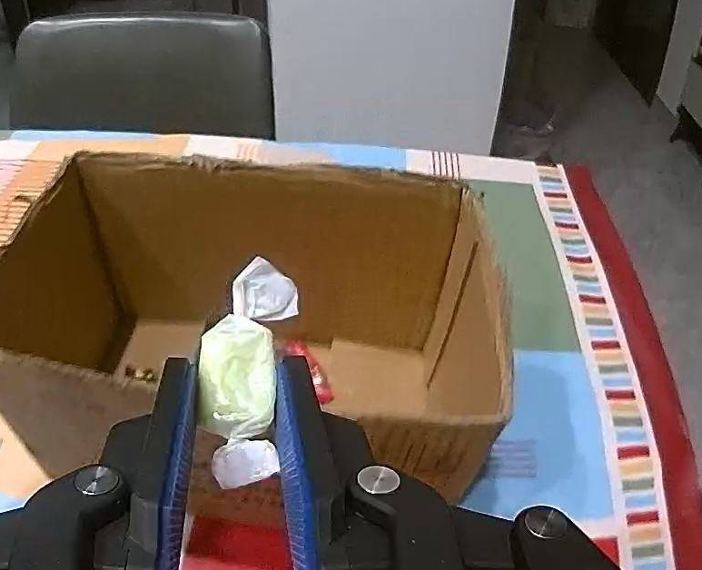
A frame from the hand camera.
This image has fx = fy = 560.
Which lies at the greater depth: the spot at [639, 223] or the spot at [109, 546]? spot at [639, 223]
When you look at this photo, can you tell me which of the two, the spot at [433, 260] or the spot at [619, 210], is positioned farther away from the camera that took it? spot at [619, 210]
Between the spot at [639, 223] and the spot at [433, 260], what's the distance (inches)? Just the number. 66.0
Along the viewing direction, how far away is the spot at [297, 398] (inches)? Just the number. 4.2
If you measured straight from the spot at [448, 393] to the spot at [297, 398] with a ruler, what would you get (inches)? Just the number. 8.8
